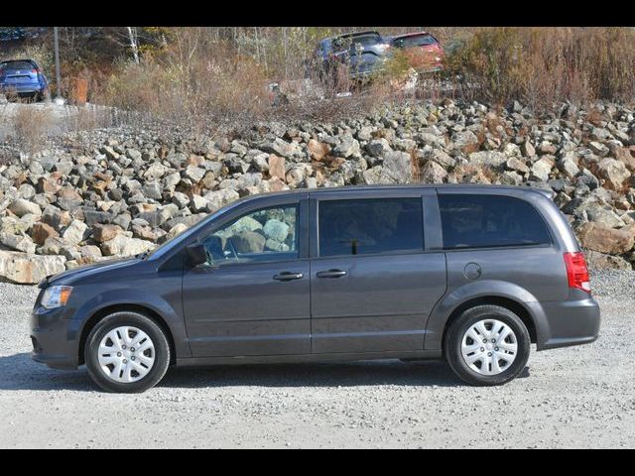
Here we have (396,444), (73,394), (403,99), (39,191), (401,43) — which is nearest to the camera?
(396,444)

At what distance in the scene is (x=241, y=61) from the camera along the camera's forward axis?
2552 centimetres

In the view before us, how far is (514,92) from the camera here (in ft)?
80.9

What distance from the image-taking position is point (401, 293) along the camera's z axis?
8.19 metres

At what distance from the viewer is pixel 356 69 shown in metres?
24.3

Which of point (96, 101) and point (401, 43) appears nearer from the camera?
point (96, 101)

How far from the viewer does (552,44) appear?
25.6m

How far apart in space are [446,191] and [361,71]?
54.3 ft

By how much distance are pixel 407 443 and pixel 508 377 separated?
2097mm

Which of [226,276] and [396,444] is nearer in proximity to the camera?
[396,444]

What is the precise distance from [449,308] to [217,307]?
1935 mm

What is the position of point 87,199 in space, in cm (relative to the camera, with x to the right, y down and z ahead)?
(-433, -72, 1856)

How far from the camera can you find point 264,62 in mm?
27047

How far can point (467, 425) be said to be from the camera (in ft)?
22.6

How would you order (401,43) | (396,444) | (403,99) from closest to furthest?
(396,444), (403,99), (401,43)

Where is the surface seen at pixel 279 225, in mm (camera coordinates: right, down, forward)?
(-327, -106, 8430)

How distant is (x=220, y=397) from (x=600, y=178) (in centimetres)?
1421

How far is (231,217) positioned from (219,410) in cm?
172

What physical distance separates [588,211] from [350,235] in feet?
32.4

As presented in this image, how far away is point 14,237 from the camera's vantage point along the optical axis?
50.5 ft

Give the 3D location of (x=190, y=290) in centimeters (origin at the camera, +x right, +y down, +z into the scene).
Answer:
(-106, 43, 816)

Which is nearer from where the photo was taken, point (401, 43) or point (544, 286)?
point (544, 286)

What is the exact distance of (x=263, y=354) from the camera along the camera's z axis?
8195 millimetres
